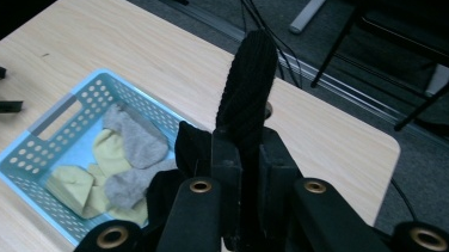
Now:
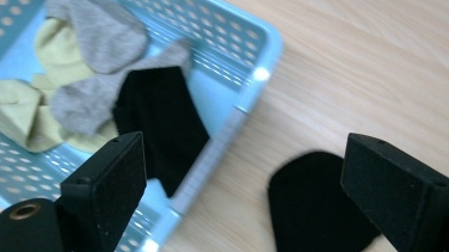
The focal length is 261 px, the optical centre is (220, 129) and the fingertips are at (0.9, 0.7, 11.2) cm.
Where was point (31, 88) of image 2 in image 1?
[87, 173]
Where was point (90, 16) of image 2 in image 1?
[133, 130]
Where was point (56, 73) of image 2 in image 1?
[105, 164]
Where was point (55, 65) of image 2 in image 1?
[104, 158]
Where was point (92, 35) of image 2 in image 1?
[134, 142]
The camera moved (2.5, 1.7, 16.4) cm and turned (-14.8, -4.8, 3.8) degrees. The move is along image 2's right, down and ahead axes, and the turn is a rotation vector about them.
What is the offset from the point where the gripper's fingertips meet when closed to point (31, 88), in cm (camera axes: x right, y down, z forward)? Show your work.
Match in image 1: (87, 173)
Lens distortion: small
Without the rotation = (87, 173) rotated by (14.8, 4.8, -3.8) degrees = (116, 112)
Shift in x = 116 − 31 = 85 px
Pixels from centre = 116 − 220 = -104 px
Depth = (focal length × move right − pixels from centre × move ahead) ÷ shift = (261 × 2.5 − (-104) × 16.4) ÷ 85 = (652.5 − (-1705.6)) ÷ 85 = 2358.1 ÷ 85 = 27.7 cm
Right of the camera ≈ -20.3 cm
Down from the camera ≈ -4.4 cm
Offset = (right, down, depth) − fingertips = (-20.3, -4.4, 27.7) − (0.9, 0.7, 11.2) = (-21.2, -5.1, 16.5) cm
If I closed now, would that point be between the fingertips? no
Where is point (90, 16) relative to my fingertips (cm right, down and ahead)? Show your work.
Match in image 1: (133, 130)
Lens distortion: small
Without the rotation = (133, 130) rotated by (14.8, 4.8, -3.8) degrees = (153, 67)
Shift in x = 153 − 90 = 63 px
Pixels from centre = 153 − 220 = -67 px
Depth = (focal length × move right − pixels from centre × move ahead) ÷ shift = (261 × 2.5 − (-67) × 16.4) ÷ 63 = (652.5 − (-1098.8)) ÷ 63 = 1751.3 ÷ 63 = 27.8 cm
Right of the camera ≈ -14.0 cm
Down from the camera ≈ -12.3 cm
Offset = (right, down, depth) − fingertips = (-14.0, -12.3, 27.8) − (0.9, 0.7, 11.2) = (-14.9, -13.0, 16.6) cm
If I closed now, would that point be between the fingertips? no
